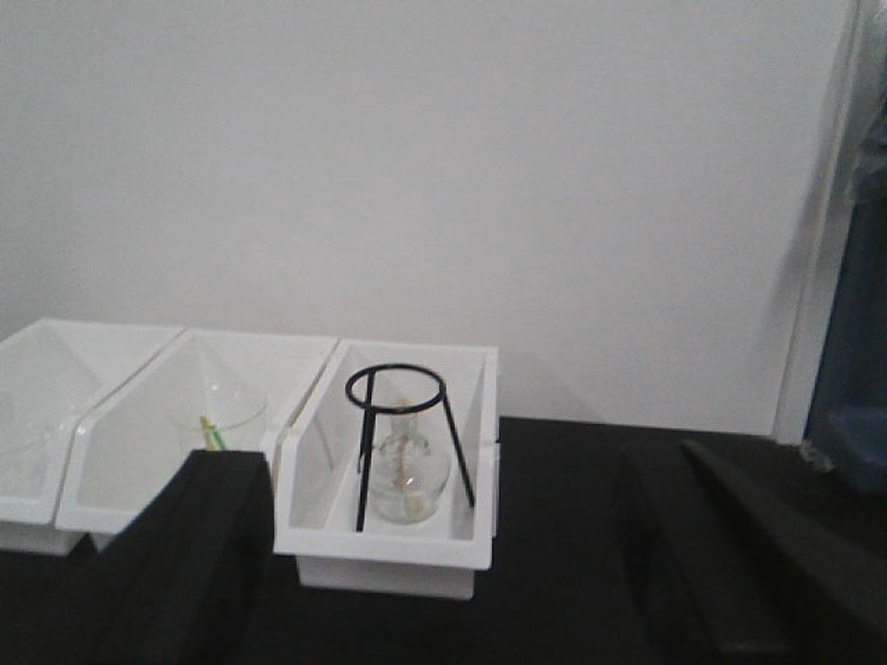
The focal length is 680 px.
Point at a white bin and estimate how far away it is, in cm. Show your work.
Location: (430, 557)
Opposite edges: (281, 462), (496, 474)
Apparent size = √((496 - 281)² + (474 - 462)²) = 215 px
True size ≈ 15.5 cm
Depth = focal length × true size / apparent size = 680 × 15.5 / 215 = 49.0 cm
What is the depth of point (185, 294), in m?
0.75
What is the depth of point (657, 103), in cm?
62.5
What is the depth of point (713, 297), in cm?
68.3
